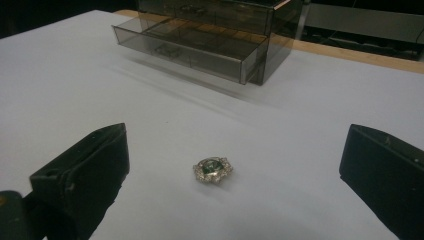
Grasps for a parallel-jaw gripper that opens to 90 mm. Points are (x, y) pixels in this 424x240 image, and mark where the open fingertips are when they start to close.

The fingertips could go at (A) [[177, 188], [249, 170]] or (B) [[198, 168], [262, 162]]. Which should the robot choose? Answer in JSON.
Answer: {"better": "A", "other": "finger_hits_object"}

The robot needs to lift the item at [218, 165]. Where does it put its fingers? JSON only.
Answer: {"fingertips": [[184, 179], [241, 169]]}

